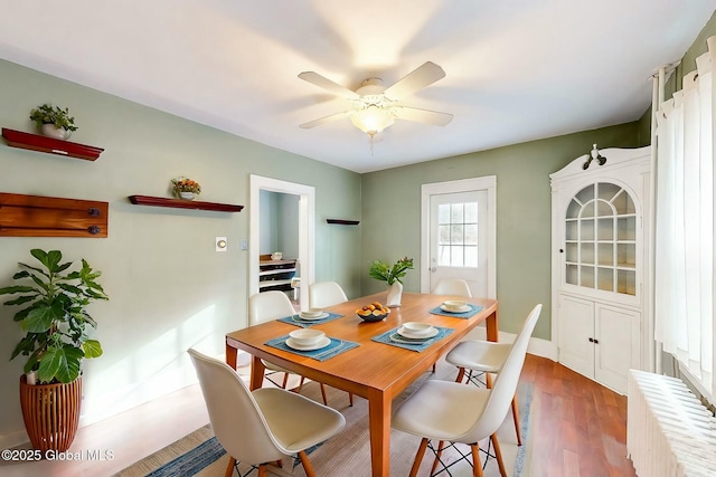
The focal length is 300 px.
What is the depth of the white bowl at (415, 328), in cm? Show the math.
Edges: (401, 327), (433, 329)
Physical span: about 18.1 cm
Apparent span = sqrt((433 - 401)^2 + (329 - 327)^2) = 32 px
Distance from the camera = focal length * physical span / apparent span = 300 * 18.1 / 32 = 169.7 cm
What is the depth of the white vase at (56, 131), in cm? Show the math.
Edges: (41, 128), (70, 136)
Physical span: about 19.7 cm
Apparent span = sqrt((70 - 41)^2 + (136 - 128)^2) = 30 px
Distance from the camera = focal length * physical span / apparent span = 300 * 19.7 / 30 = 197.0 cm
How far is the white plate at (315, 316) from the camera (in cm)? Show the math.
Edges: (297, 315), (328, 315)
Physical span: about 21.4 cm
Apparent span = 328 - 297 = 31 px
Distance from the camera = focal length * physical span / apparent span = 300 * 21.4 / 31 = 207.1 cm
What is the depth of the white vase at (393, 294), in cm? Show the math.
Edges: (396, 281), (392, 307)
Physical span: about 21.0 cm
Apparent span = sqrt((396 - 392)^2 + (307 - 281)^2) = 26 px
Distance from the camera = focal length * physical span / apparent span = 300 * 21.0 / 26 = 242.3 cm
